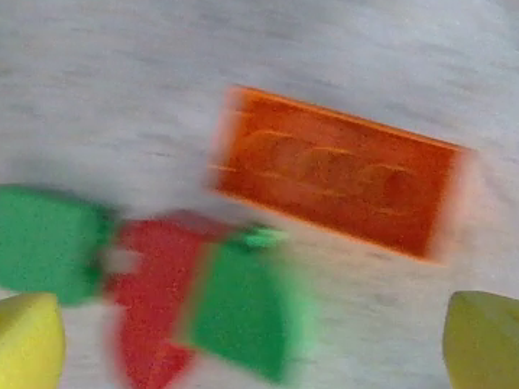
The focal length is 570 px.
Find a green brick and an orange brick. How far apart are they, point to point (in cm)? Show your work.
Green brick: pixel (245, 308), depth: about 14.6 cm
Orange brick: pixel (340, 171), depth: about 15.5 cm
Gap across the image: about 4.3 cm
Depth gap = 15.5 - 14.6 = 0.9 cm
Distance = sqrt(gap across the image^2 + depth gap^2) = sqrt(4.3^2 + 0.9^2) = 4.4 cm
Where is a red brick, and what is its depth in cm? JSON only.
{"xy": [152, 301], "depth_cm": 15.2}
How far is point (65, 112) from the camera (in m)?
0.196
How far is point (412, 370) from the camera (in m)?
0.165
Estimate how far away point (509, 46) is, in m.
0.167
